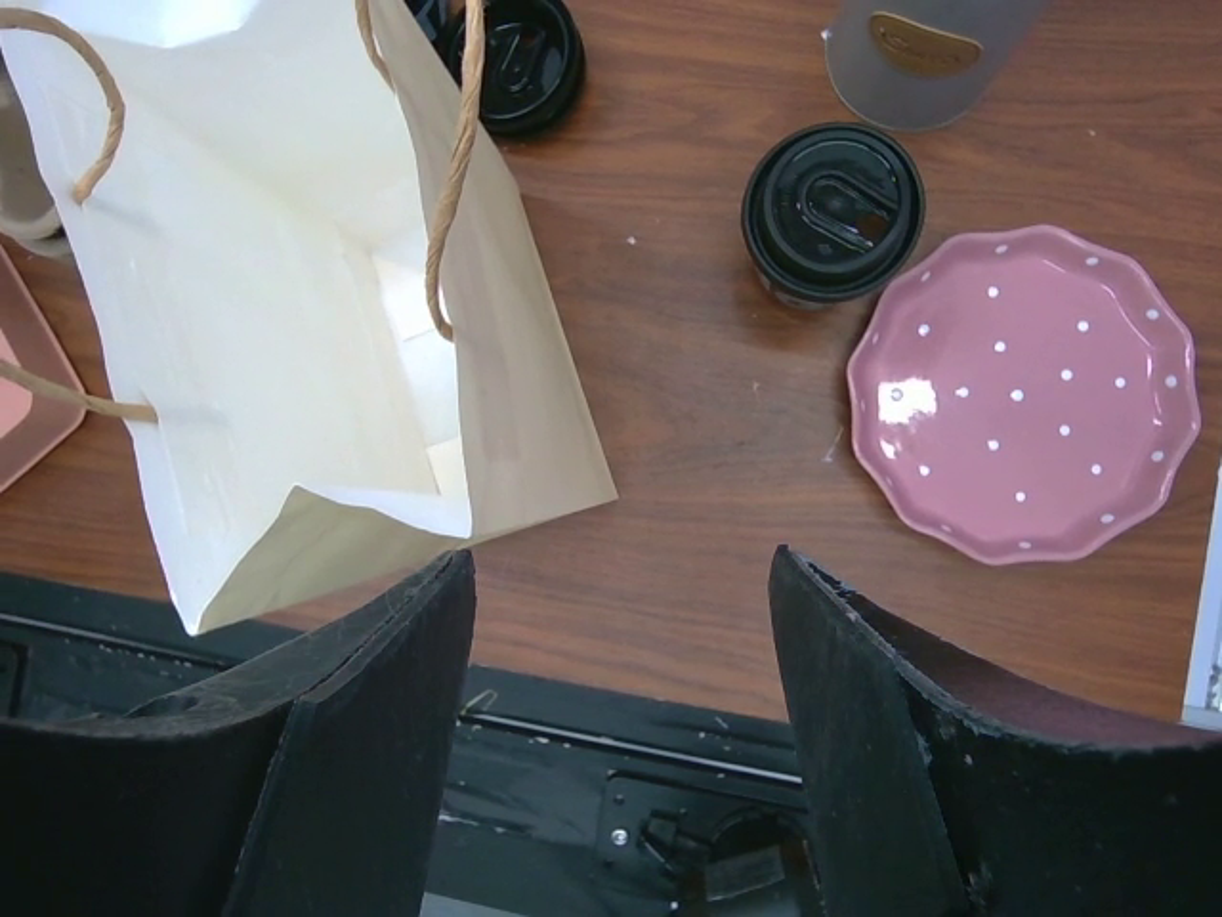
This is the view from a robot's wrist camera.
Q: Kindly provide the distance between the takeout coffee at (x=831, y=214) and the pink dotted plate at (x=1032, y=392). Give it in centimeters. Just the number.
A: 18.2
Q: What's the grasp width for the takeout coffee? Give it in centimeters. Just the number.
A: 8.7
Q: I need to know which of the takeout coffee and the pink dotted plate is farther from the camera.
A: pink dotted plate
Q: camera to the open tan paper bag distance pls
Give it in centimeters. Just the number.
A: 34.5
